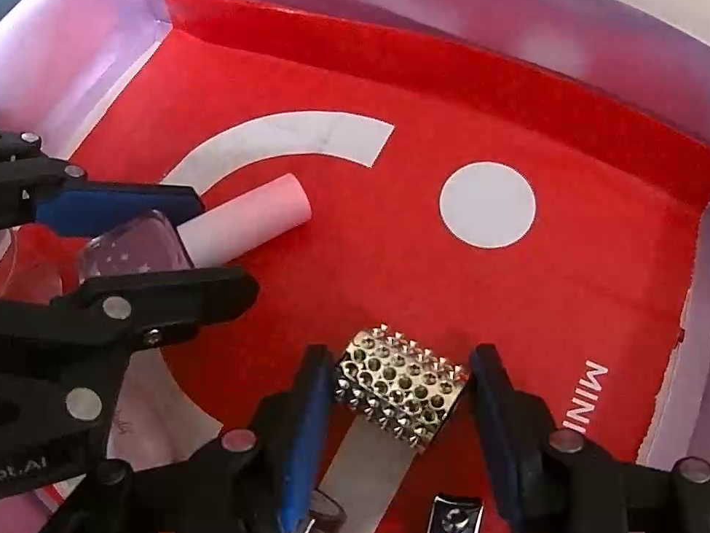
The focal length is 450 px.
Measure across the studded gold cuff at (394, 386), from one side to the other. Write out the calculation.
Physical size ≈ 2.3 cm
Edges: (373, 423), (419, 343)
Apparent size = √((419 - 373)² + (423 - 343)²) = 92 px
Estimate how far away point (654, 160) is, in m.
0.133
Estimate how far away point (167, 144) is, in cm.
16.2
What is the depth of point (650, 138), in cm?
12.8
